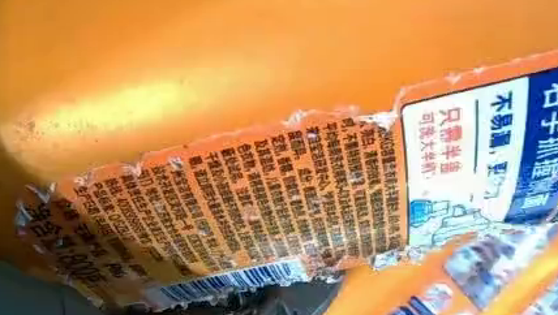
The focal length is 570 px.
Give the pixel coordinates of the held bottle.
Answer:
(308, 74)

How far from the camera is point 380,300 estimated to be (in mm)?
234

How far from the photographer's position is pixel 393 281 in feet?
0.768

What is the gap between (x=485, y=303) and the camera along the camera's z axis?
25.6 cm

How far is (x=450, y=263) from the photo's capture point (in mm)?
238
